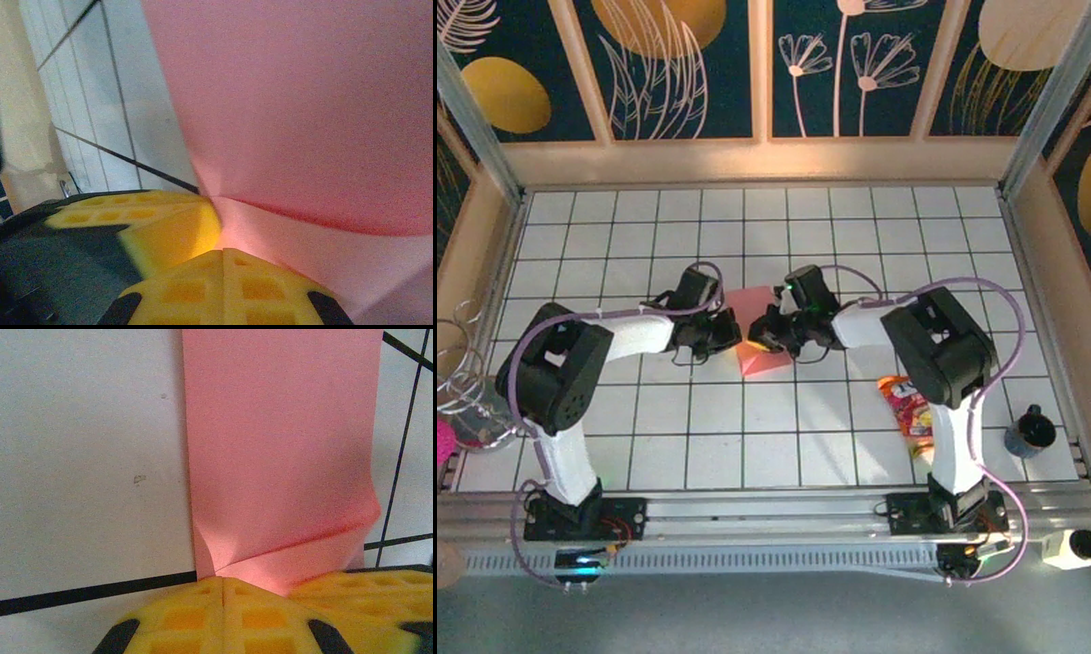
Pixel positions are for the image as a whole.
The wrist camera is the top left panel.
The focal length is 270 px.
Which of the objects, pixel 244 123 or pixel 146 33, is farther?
pixel 146 33

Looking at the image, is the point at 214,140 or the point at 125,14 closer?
the point at 214,140

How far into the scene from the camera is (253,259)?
0.264ft

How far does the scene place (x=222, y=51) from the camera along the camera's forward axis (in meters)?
0.084

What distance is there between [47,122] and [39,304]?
553mm

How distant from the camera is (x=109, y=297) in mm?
88

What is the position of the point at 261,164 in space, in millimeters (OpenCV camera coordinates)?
(14, 0, 84)

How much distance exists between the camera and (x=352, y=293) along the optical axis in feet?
0.230

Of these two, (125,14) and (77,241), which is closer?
(77,241)

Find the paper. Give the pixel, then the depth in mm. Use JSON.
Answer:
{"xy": [305, 101], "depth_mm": 65}

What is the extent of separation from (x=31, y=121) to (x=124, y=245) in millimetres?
569

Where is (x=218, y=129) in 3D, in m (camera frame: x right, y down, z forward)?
(0.001, -0.013, 0.096)

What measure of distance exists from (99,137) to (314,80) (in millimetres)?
222

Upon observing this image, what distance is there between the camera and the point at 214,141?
101 mm

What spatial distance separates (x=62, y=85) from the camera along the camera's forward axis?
32.0cm

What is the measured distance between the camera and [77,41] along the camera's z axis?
213mm

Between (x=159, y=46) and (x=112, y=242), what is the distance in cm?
8.1

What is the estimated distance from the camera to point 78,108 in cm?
28.2
